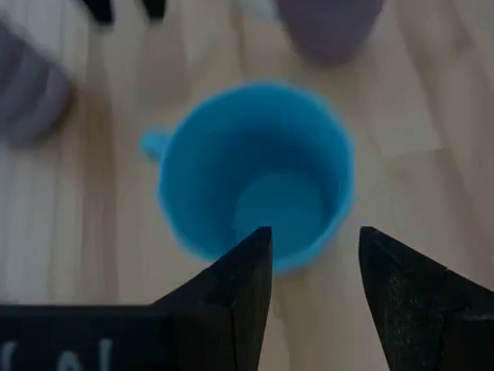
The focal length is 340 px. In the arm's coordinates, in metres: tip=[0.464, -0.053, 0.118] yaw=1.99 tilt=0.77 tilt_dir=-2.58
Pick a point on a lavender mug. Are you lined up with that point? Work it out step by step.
Lavender mug: at (326, 21)
Going straight down, the gripper lands at: (332, 289)
Error right in the image ≈ 0.006 m
Error up in the image ≈ 0.154 m
Image right, in the arm's axes = (cos(yaw), sin(yaw)) = (cos(1.99), sin(1.99)) = (-0.407, 0.913)
Image up, in the arm's axes = (-sin(yaw), cos(yaw)) = (-0.913, -0.407)
Move = error right × image right + error up × image up = 0.006 × (-0.407, 0.913) + 0.154 × (-0.913, -0.407) = (-0.143, -0.057) m
Goal = tip + move = (0.464, -0.053) + (-0.143, -0.057) = (0.321, -0.110) m
Distance to move = √((-0.143)² + (-0.057)²) = 0.154 m
Lined up (within 0.02 m)? 0.154 ≥ 0.02, so no
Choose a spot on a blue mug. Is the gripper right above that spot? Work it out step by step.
Blue mug: at (254, 156)
Going straight down, the gripper lands at: (332, 289)
Error right in the image ≈ -0.044 m
Error up in the image ≈ 0.078 m
Image right, in the arm's axes = (cos(yaw), sin(yaw)) = (cos(1.99), sin(1.99)) = (-0.407, 0.913)
Image up, in the arm's axes = (-sin(yaw), cos(yaw)) = (-0.913, -0.407)
Move = error right × image right + error up × image up = -0.044 × (-0.407, 0.913) + 0.078 × (-0.913, -0.407) = (-0.053, -0.072) m
Goal = tip + move = (0.464, -0.053) + (-0.053, -0.072) = (0.411, -0.125) m
Distance to move = √((-0.053)² + (-0.072)²) = 0.089 m
Lined up (within 0.02 m)? 0.089 ≥ 0.02, so no
